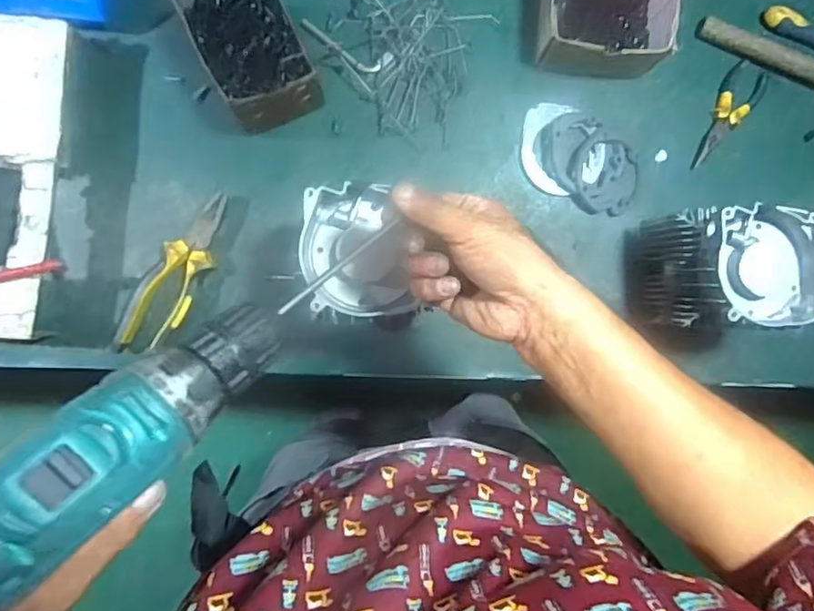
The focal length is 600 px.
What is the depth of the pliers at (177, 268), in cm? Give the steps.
Edges: (216, 195), (131, 349)
Actual span across the line of sight ~ 19.7 cm
Span in the image = sqrt((216 - 131)**2 + (349 - 195)**2) = 176 px
Distance = focal length * actual span / span in the image = 600 * 19.7 / 176 = 67.2 cm
